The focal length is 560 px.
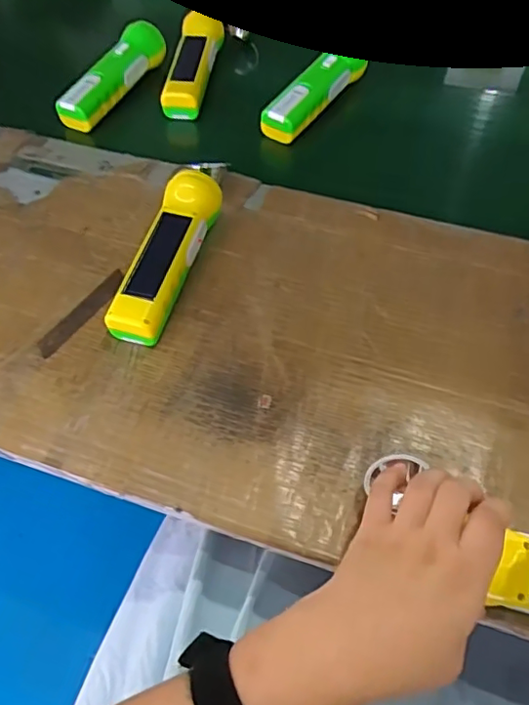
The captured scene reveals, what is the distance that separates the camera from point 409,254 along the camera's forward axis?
505 millimetres

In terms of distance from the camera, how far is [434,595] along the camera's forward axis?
11.40 inches

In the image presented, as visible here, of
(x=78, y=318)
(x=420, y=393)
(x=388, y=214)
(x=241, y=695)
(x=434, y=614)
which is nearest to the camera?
(x=241, y=695)

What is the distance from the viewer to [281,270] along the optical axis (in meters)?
0.499

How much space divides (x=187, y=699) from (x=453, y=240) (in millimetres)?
417

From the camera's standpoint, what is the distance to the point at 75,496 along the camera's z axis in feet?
4.558

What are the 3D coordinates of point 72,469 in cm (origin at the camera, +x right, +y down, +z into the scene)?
(-13.6, 8.3, 39.7)

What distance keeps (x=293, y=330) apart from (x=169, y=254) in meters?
0.121

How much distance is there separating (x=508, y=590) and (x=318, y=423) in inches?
6.41

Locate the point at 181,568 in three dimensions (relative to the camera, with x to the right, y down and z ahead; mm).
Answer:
(-66, 170, 440)

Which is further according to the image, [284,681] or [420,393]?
[420,393]

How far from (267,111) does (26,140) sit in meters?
0.263

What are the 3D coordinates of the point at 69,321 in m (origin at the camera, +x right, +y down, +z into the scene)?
(-0.165, -0.026, 0.473)

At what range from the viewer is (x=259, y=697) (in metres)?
0.254

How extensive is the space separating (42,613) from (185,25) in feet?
4.586

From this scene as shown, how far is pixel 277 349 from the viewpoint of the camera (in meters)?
0.454

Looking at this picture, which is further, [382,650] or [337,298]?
[337,298]

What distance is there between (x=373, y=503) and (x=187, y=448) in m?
0.143

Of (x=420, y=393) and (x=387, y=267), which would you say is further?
(x=387, y=267)

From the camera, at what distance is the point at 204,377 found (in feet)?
1.451

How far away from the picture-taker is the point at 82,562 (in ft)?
4.697

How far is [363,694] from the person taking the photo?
26.6 cm

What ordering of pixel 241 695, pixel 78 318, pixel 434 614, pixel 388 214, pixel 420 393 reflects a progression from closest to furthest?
pixel 241 695 < pixel 434 614 < pixel 420 393 < pixel 78 318 < pixel 388 214
